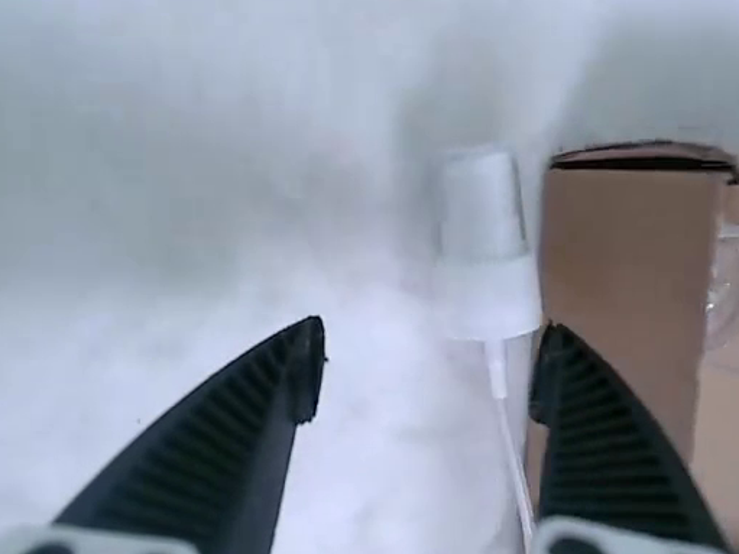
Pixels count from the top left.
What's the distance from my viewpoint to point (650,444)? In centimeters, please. Its depth is about 9.9 cm.
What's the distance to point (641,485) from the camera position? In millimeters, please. Approximately 91 mm.
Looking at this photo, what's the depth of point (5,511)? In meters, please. Close to 0.137 m.
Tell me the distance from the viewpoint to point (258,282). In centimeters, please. About 15.1 cm from the camera.
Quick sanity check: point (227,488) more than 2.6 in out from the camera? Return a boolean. True
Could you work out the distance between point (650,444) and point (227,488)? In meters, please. Looks like 0.063 m.
